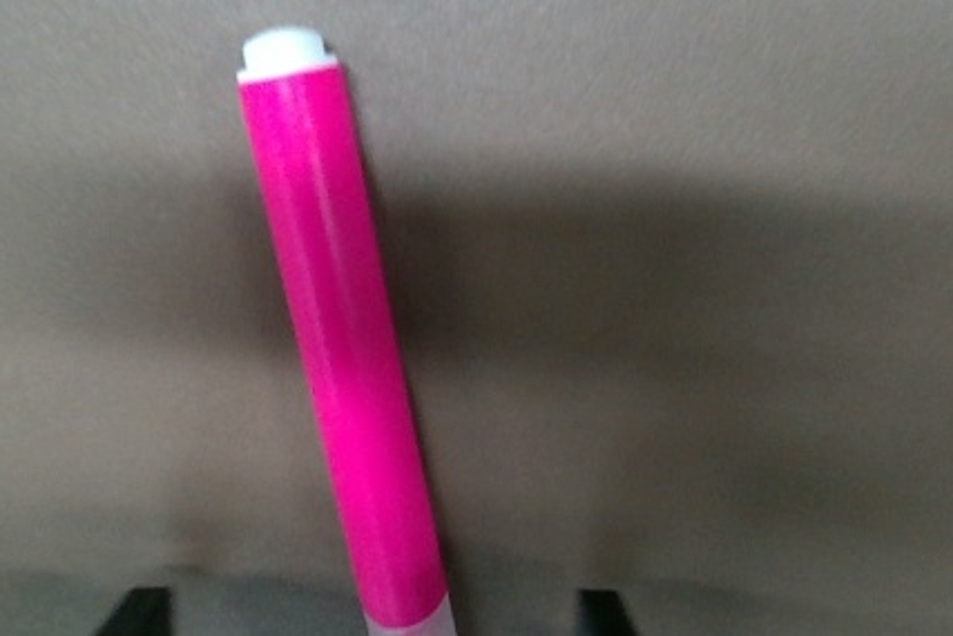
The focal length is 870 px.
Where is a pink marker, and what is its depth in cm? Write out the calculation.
Location: (344, 380)
Edges: (318, 419), (412, 399)
Apparent size = sqrt((412 - 318)^2 + (419 - 399)^2) = 96 px
True size ≈ 1.6 cm
Depth = focal length * true size / apparent size = 870 * 1.6 / 96 = 14.5 cm
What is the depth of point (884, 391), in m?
0.151
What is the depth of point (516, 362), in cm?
15.0
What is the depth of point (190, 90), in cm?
13.6
